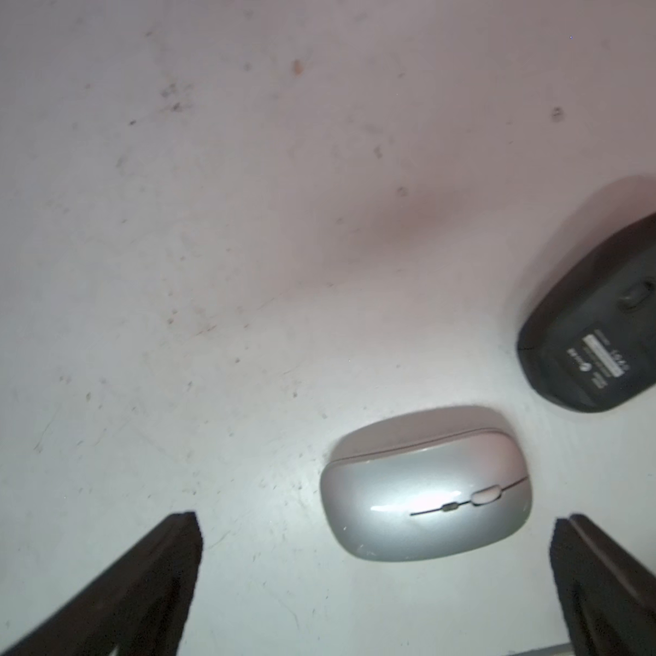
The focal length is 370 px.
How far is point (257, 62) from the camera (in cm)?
18.6
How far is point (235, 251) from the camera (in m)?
0.202
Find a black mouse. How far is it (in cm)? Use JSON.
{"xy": [650, 299], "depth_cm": 15.0}
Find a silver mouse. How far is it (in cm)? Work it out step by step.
Pixel: (420, 502)
Edges: (328, 521), (528, 478)
Size in pixels = sqrt((528 - 328)^2 + (521 - 478)^2) = 205 px
Physical size ≈ 10.8 cm
Depth = focal length * physical size / size in pixels = 370 * 10.8 / 205 = 19.5 cm
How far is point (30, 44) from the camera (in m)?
0.201
